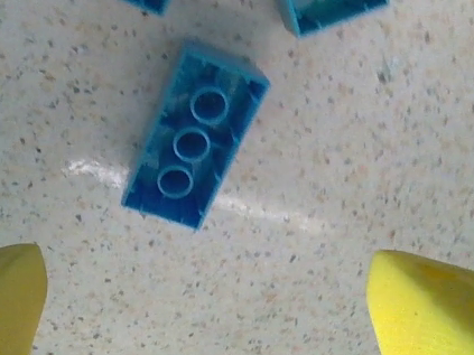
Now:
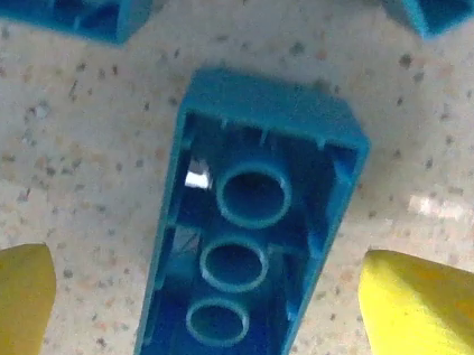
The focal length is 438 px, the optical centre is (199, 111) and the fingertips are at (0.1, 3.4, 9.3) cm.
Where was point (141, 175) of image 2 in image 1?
[135, 99]
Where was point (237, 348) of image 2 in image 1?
[182, 201]
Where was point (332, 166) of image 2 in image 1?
[249, 96]
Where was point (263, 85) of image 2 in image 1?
[219, 52]
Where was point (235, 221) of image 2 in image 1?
[198, 118]
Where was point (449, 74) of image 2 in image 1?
[310, 64]
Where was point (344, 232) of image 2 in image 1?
[247, 148]
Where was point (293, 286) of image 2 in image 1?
[217, 166]
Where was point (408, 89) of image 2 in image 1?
[290, 69]
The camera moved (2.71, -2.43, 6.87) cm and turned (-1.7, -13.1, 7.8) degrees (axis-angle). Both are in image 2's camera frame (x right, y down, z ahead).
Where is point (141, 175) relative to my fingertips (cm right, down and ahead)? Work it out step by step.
In image 1: (135, 99)
Lens distortion: small
Corrected for the turn = (135, 99) rotated by (1.7, 13.1, -7.8) degrees = (233, 88)
Parallax in x = 233 − 141 = 92 px
Pixels from centre = 233 − 199 = 34 px
Depth = (focal length × move right − pixels from centre × move ahead) ÷ parallax = (438 × 2.71 − 34 × 6.87) ÷ 92 = (1186.98 − 233.58) ÷ 92 = 953.4 ÷ 92 = 10.4 cm
Right of the camera = (x − centre x) × depth ÷ focal length = (141 − 199) × 10.4 ÷ 438 = -1.4 cm
Down from the camera = (y − centre y) × depth ÷ focal length = (175 − 111) × 10.4 ÷ 438 = 1.5 cm
From the fingertips = (right, down, depth) − fingertips = (-1.4, 1.5, 10.4) − (0.1, 3.4, 9.3) = (-1.5, -1.9, 1.1) cm
Would the fingertips close on that exact spot? no
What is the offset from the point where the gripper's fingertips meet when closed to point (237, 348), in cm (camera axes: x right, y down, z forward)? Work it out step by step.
In image 1: (182, 201)
Lens distortion: small
Corrected for the turn = (182, 201) rotated by (1.7, 13.1, -7.8) degrees = (294, 184)
Parallax in y = 184 − 348 = -164 px
Pixels from centre = 184 − 111 = 73 px
Depth = (focal length × move down − pixels from centre × move ahead) ÷ parallax = (438 × (-2.43) − 73 × 6.87) ÷ (-164) = (-1064.34 − 501.51) ÷ (-164) = -1565.85 ÷ (-164) = 9.5 cm
Right of the camera = (x − centre x) × depth ÷ focal length = (237 − 199) × 9.5 ÷ 438 = 0.8 cm
Down from the camera = (y − centre y) × depth ÷ focal length = (348 − 111) × 9.5 ÷ 438 = 5.1 cm
From the fingertips = (right, down, depth) − fingertips = (0.8, 5.1, 9.5) − (0.1, 3.4, 9.3) = (0.7, 1.7, 0.2) cm
Would the fingertips close on that exact spot? maybe
